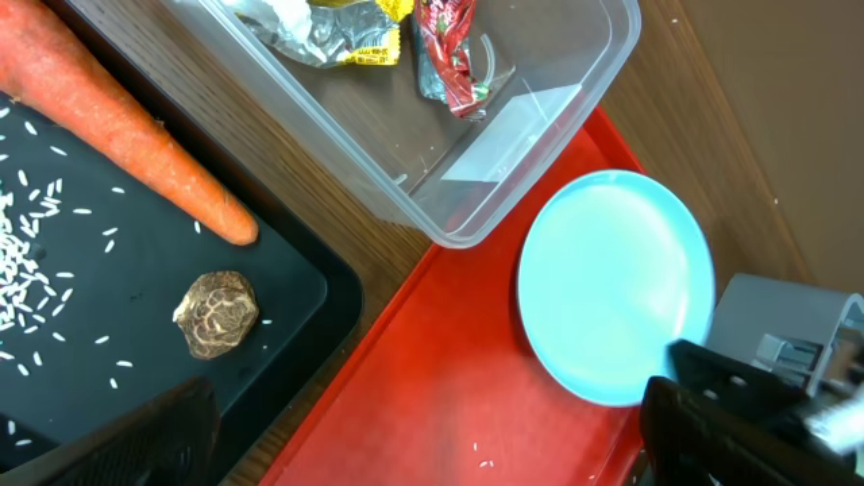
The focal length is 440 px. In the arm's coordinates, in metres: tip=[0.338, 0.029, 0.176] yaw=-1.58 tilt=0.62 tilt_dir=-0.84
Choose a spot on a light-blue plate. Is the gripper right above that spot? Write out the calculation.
Light-blue plate: at (616, 269)
Going straight down, the gripper lands at: (284, 284)
Offset right in the image ≈ 0.286 m
Offset up in the image ≈ -0.004 m
Image right, in the arm's axes = (cos(yaw), sin(yaw)) = (cos(-1.58), sin(-1.58)) = (-0.009, -1.000)
Image up, in the arm's axes = (-sin(yaw), cos(yaw)) = (1.000, -0.009)
Move = offset right × image right + offset up × image up = 0.286 × (-0.009, -1.000) + (-0.004) × (1.000, -0.009) = (-0.007, -0.286) m
Target = tip + move = (0.338, 0.029) + (-0.007, -0.286) = (0.331, -0.257) m
Distance to move = √((-0.007)² + (-0.286)²) = 0.286 m
Lined up (within 0.02 m)? 0.286 ≥ 0.02, so no
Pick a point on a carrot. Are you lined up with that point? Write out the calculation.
Carrot: at (56, 78)
Going straight down, the gripper lands at: (284, 284)
Offset right in the image ≈ -0.095 m
Offset up in the image ≈ 0.095 m
Image right, in the arm's axes = (cos(yaw), sin(yaw)) = (cos(-1.58), sin(-1.58)) = (-0.009, -1.000)
Image up, in the arm's axes = (-sin(yaw), cos(yaw)) = (1.000, -0.009)
Move = offset right × image right + offset up × image up = -0.095 × (-0.009, -1.000) + 0.095 × (1.000, -0.009) = (0.096, 0.094) m
Target = tip + move = (0.338, 0.029) + (0.096, 0.094) = (0.434, 0.123) m
Distance to move = √(0.096² + 0.094²) = 0.134 m
Lined up (within 0.02 m)? 0.134 ≥ 0.02, so no
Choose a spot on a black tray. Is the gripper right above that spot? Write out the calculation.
Black tray: at (130, 282)
Going straight down, the gripper lands at: (284, 284)
Offset right in the image ≈ -0.077 m
Offset up in the image ≈ 0.005 m
Image right, in the arm's axes = (cos(yaw), sin(yaw)) = (cos(-1.58), sin(-1.58)) = (-0.009, -1.000)
Image up, in the arm's axes = (-sin(yaw), cos(yaw)) = (1.000, -0.009)
Move = offset right × image right + offset up × image up = -0.077 × (-0.009, -1.000) + 0.005 × (1.000, -0.009) = (0.006, 0.077) m
Target = tip + move = (0.338, 0.029) + (0.006, 0.077) = (0.344, 0.106) m
Distance to move = √(0.006² + 0.077²) = 0.077 m
Lined up (within 0.02 m)? 0.077 ≥ 0.02, so no
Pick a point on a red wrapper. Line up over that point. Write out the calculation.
Red wrapper: at (439, 33)
Going straight down, the gripper lands at: (284, 284)
Offset right in the image ≈ 0.094 m
Offset up in the image ≈ 0.159 m
Image right, in the arm's axes = (cos(yaw), sin(yaw)) = (cos(-1.58), sin(-1.58)) = (-0.009, -1.000)
Image up, in the arm's axes = (-sin(yaw), cos(yaw)) = (1.000, -0.009)
Move = offset right × image right + offset up × image up = 0.094 × (-0.009, -1.000) + 0.159 × (1.000, -0.009) = (0.158, -0.095) m
Target = tip + move = (0.338, 0.029) + (0.158, -0.095) = (0.496, -0.066) m
Distance to move = √(0.158² + (-0.095)²) = 0.184 m
Lined up to begin with (within 0.02 m)? 0.184 ≥ 0.02, so no
